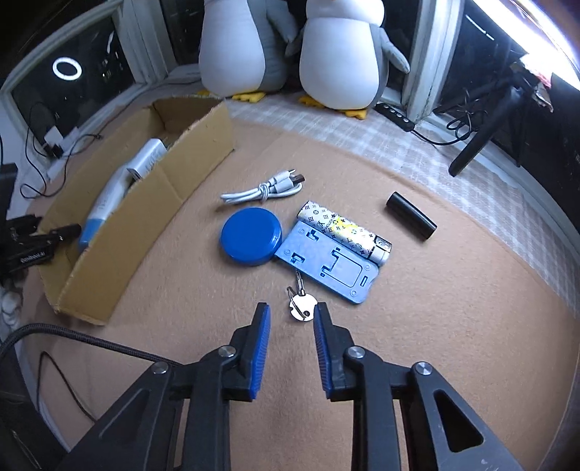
(1) Give me the depth of pixel (141, 155).
Solution: About 19.0 cm.
(2) For this image, determine the depth of pixel (154, 258).
Solution: About 18.3 cm.
(3) pixel (460, 349) further than 32 cm from cam
Answer yes or no.
Solution: No.
(4) Estimate the camera's range to pixel (307, 344).
Solution: About 14.9 cm.
(5) the camera and pixel (310, 229) less than 40 cm apart? Answer yes or no.
Solution: Yes.
(6) Checking: how far is pixel (346, 303) from my camera right now?
Solution: About 16.0 cm.
(7) Looking at this photo, what's the depth of pixel (412, 288)?
Solution: About 16.2 cm.
